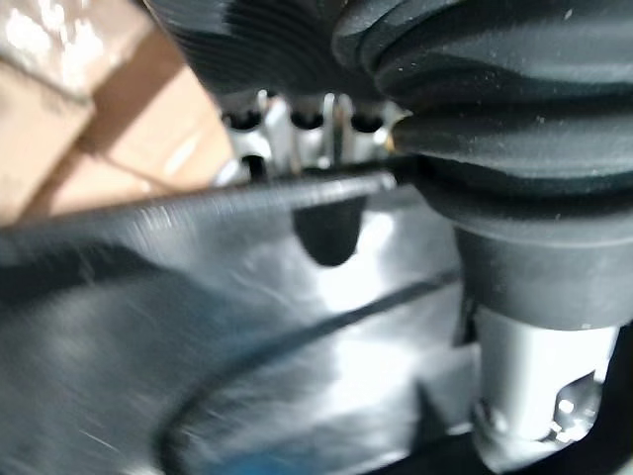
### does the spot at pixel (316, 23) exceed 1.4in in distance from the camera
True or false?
true

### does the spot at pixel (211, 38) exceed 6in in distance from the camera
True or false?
false

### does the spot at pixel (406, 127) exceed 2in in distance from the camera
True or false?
true

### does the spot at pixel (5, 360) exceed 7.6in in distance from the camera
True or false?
false

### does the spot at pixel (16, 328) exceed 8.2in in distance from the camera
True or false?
false

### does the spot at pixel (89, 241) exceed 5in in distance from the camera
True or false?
false

